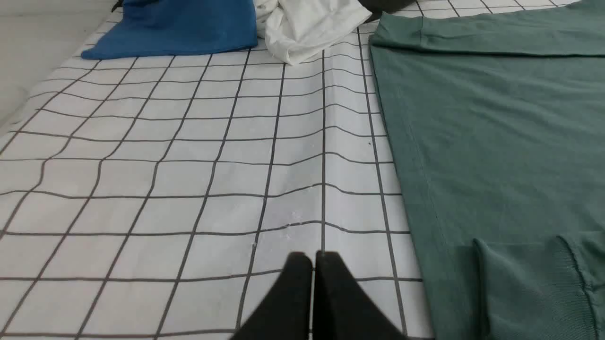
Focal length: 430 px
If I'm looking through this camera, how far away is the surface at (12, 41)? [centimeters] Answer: 59.1 centimeters
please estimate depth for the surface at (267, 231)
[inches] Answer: 11.8 inches
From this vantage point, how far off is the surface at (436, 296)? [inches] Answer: 10.3 inches
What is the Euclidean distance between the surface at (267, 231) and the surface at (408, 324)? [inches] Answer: 4.4 inches
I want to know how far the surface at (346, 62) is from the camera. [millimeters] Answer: 495 millimeters
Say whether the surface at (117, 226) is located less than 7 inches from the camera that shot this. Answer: no
